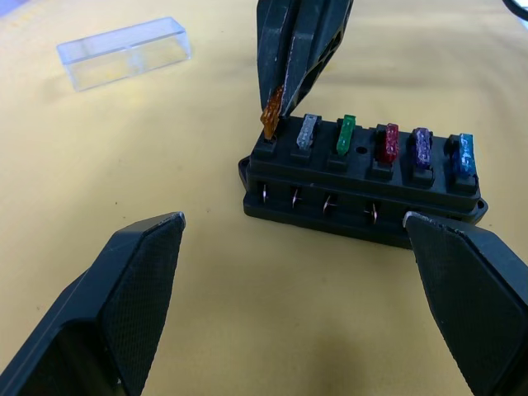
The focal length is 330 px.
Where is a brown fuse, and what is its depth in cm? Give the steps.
Pixel: (271, 115)
Opposite edges: (266, 138), (273, 93)
Apparent size = √((273 − 266)² + (138 − 93)²) = 46 px
Actual size ≈ 1.8 cm
Distance from the camera = focal length × actual size / apparent size = 330 × 1.8 / 46 = 12.9 cm
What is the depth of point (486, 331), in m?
0.07
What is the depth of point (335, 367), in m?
0.11
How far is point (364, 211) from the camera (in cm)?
13.5
